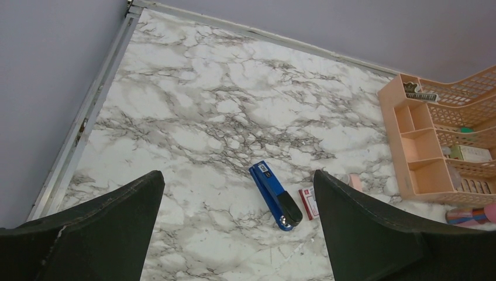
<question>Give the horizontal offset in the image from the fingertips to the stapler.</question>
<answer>Right by 74 mm</answer>
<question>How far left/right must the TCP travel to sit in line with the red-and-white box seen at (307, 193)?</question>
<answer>Right by 133 mm</answer>
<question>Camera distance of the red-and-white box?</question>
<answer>550 mm</answer>
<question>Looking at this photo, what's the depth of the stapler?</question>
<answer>481 mm</answer>
